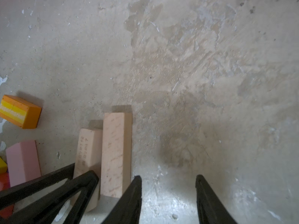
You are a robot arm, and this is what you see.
- gripper-closest of the pink block seen at column 22, row 161 and the plain plank seen at column 116, row 155: The plain plank.
- wrist-cam end effector alignment to the orange block seen at column 19, row 111: 0.19m left and 0.01m up.
- the orange block seen at column 19, row 111 distance from lens: 0.16m.
